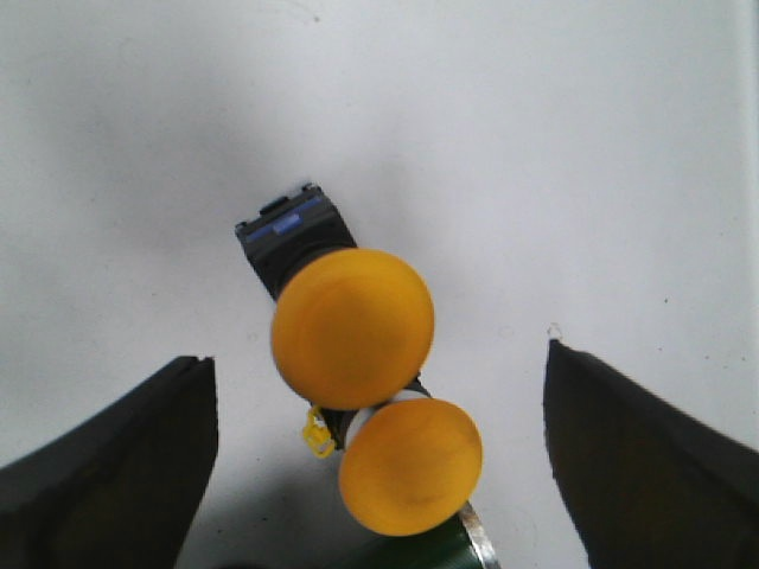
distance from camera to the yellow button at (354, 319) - 12.9 cm
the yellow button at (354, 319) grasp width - 3.7 cm
